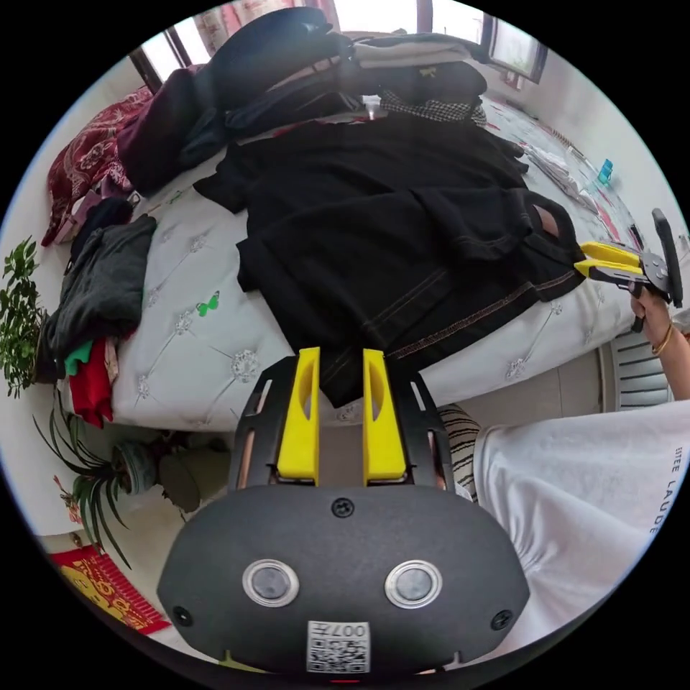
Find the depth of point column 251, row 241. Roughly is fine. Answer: 18 cm
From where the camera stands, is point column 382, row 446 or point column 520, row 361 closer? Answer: point column 382, row 446
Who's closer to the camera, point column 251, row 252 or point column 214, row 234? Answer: point column 251, row 252
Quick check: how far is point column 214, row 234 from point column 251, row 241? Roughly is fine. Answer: 11 cm
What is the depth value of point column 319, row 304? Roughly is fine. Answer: 17 cm
